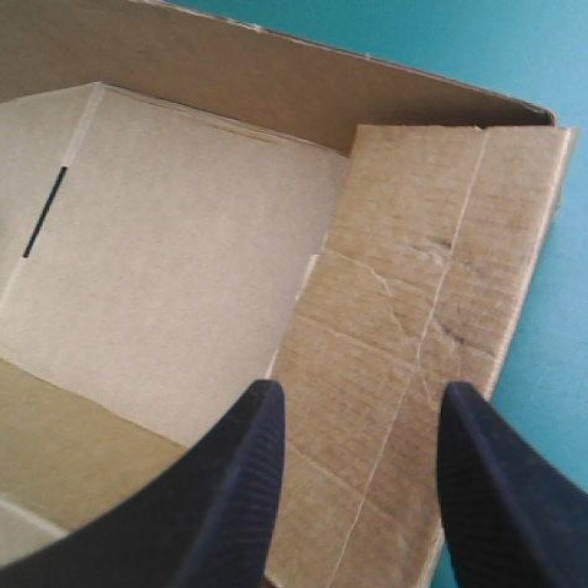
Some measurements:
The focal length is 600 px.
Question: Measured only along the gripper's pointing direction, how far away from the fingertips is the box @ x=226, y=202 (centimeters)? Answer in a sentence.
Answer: In the gripper's forward direction, the gap from the tips to the box @ x=226, y=202 measures 22.1 cm.

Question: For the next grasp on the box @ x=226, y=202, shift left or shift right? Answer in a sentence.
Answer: From the hand's current position, the box @ x=226, y=202 is to the left.

